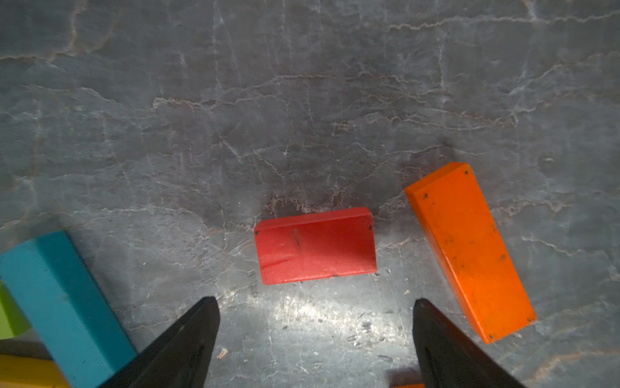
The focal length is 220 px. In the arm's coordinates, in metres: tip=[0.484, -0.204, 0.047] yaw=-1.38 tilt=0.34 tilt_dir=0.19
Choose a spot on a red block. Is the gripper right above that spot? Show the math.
Red block: at (315, 245)
Going straight down, the gripper lands at: (312, 285)
Offset right in the picture: about 0.002 m
Offset up in the picture: about 0.021 m
Picture right, in the arm's axes = (cos(yaw), sin(yaw)) = (cos(-1.38), sin(-1.38)) = (0.190, -0.982)
Picture up, in the arm's axes = (-sin(yaw), cos(yaw)) = (0.982, 0.190)
Move = offset right * picture right + offset up * picture up = 0.002 * (0.190, -0.982) + 0.021 * (0.982, 0.190) = (0.021, 0.002) m
Target = tip + move = (0.484, -0.204) + (0.021, 0.002) = (0.505, -0.202) m
Distance to move = sqrt(0.021^2 + 0.002^2) = 0.021 m
Lined up (within 0.02 m)? 0.021 >= 0.02, so no
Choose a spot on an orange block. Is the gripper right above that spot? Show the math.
Orange block: at (469, 252)
Going straight down, the gripper lands at: (312, 285)
Offset right in the picture: about 0.080 m
Offset up in the picture: about 0.018 m
Picture right, in the arm's axes = (cos(yaw), sin(yaw)) = (cos(-1.38), sin(-1.38)) = (0.190, -0.982)
Picture up, in the arm's axes = (-sin(yaw), cos(yaw)) = (0.982, 0.190)
Move = offset right * picture right + offset up * picture up = 0.080 * (0.190, -0.982) + 0.018 * (0.982, 0.190) = (0.033, -0.075) m
Target = tip + move = (0.484, -0.204) + (0.033, -0.075) = (0.517, -0.279) m
Distance to move = sqrt(0.033^2 + (-0.075)^2) = 0.082 m
Lined up (within 0.02 m)? 0.082 >= 0.02, so no
